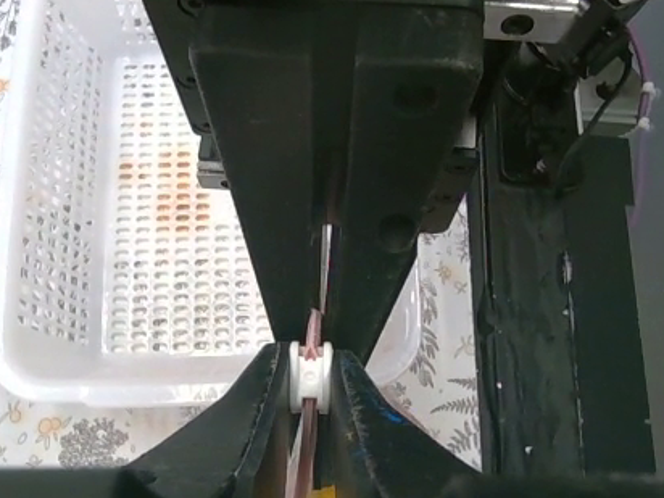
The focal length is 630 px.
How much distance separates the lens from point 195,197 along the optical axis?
519mm

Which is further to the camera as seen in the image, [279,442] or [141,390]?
[141,390]

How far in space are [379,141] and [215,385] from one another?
279 mm

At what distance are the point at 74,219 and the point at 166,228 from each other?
71 mm

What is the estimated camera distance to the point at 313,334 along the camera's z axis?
0.15 metres

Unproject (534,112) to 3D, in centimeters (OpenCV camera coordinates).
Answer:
(17.3, -11.7, 55.3)

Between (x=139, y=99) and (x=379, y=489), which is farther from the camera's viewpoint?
(x=139, y=99)

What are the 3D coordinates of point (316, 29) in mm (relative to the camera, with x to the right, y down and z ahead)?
(-3, -38, 113)

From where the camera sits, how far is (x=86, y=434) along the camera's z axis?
0.45m

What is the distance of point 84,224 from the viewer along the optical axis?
491 mm

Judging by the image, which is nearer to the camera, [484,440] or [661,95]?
[484,440]

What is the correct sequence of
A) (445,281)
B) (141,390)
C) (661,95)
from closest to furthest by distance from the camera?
(141,390) < (445,281) < (661,95)

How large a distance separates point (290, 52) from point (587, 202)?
0.49m

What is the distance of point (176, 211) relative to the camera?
0.52m

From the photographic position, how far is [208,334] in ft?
1.58

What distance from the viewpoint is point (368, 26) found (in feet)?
0.36

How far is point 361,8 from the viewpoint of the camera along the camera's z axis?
11.0cm

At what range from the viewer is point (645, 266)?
527mm

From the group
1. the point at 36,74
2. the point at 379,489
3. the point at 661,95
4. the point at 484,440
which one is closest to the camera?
the point at 379,489

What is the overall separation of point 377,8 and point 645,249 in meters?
0.49

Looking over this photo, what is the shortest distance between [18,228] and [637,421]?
1.531 feet

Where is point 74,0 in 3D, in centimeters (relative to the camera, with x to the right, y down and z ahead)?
(-19.7, -18.9, 48.5)

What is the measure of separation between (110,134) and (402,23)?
473 mm
